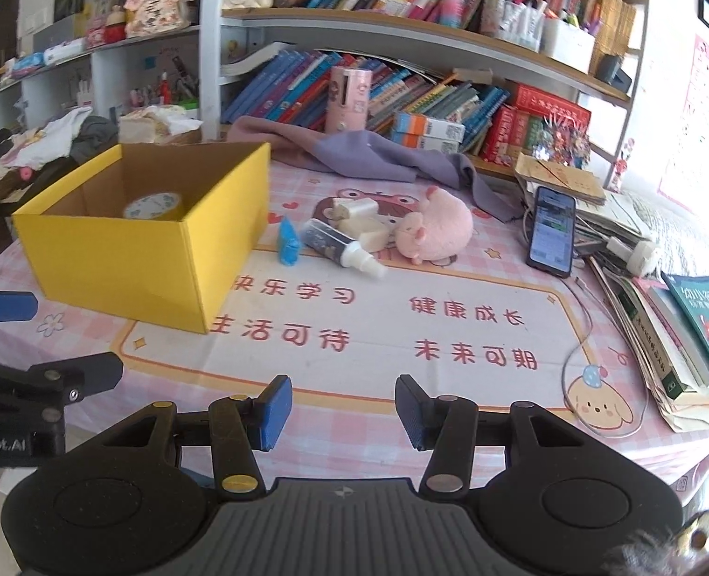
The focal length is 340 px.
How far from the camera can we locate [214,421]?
0.253ft

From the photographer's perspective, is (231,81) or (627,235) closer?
(627,235)

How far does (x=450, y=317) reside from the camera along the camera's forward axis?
14.37 inches

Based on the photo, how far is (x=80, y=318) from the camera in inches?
11.34

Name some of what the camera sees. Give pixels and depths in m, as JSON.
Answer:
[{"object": "spray bottle", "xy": [339, 248], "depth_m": 0.395}, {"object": "pink checked cloth", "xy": [492, 250], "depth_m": 0.492}, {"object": "smartphone", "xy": [552, 228], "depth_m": 0.487}, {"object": "blue packet", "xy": [288, 240], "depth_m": 0.383}, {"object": "pink plush pig", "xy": [439, 228], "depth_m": 0.405}, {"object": "printed desk mat", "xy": [375, 325], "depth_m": 0.342}]

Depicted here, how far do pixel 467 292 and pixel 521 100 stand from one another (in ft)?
1.916

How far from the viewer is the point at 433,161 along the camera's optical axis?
0.644 metres

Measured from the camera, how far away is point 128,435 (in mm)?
67

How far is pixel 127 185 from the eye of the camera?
0.426 m

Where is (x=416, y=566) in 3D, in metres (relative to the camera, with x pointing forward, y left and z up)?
(0.037, -0.009, -0.039)

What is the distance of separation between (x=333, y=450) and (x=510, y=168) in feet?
2.493

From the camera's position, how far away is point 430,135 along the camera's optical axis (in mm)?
680

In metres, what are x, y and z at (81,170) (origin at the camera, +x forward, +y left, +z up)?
(0.323, 0.343, 0.154)

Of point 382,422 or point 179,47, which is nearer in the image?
point 382,422

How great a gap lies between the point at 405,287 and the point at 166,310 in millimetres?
256

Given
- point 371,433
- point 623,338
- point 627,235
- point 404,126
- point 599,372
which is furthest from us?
point 404,126

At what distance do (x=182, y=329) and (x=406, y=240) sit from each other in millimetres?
269

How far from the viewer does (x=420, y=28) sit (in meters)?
0.544
